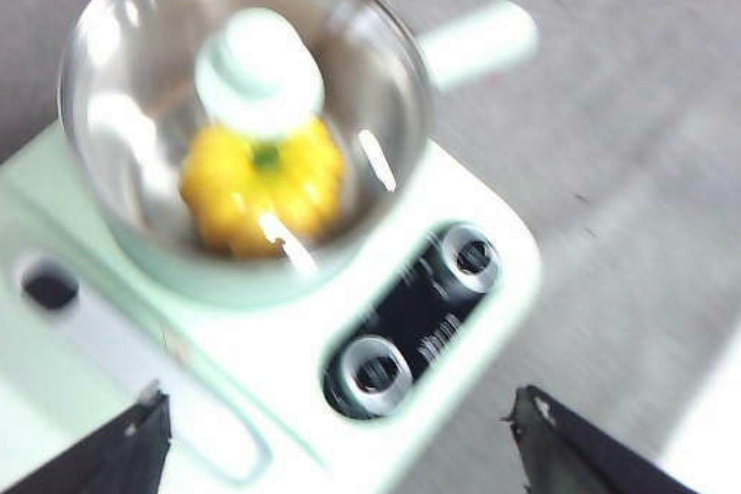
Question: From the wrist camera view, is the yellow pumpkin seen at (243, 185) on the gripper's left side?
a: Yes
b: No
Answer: a

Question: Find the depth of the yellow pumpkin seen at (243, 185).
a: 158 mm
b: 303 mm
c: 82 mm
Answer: b

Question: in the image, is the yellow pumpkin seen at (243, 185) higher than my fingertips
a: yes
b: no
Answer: a

